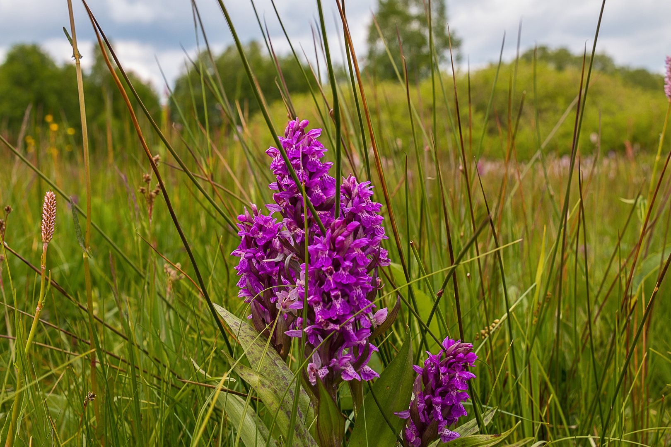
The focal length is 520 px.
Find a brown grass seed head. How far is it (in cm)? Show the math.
Position in the image: (48, 216)
Edge pixels: (46, 243), (50, 191)
Span in pixels = √((50 − 46)² + (243 − 191)²) = 52 px
Actual span ≈ 3.5 cm
Depth = focal length × actual span ÷ span in pixels = 520 × 3.5 ÷ 52 = 35.0 cm
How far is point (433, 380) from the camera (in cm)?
36.1
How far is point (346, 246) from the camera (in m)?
0.323
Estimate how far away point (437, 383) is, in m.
0.362
